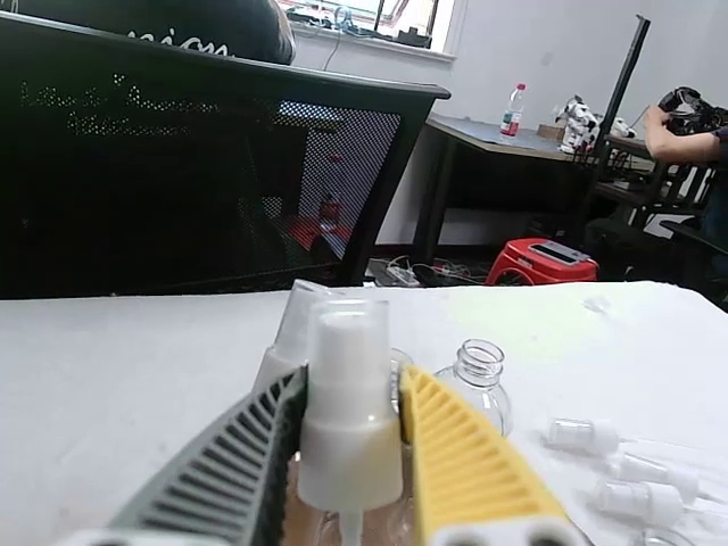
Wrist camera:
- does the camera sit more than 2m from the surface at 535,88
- Yes
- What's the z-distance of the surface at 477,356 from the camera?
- About 0.22m
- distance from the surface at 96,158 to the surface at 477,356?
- About 0.49m
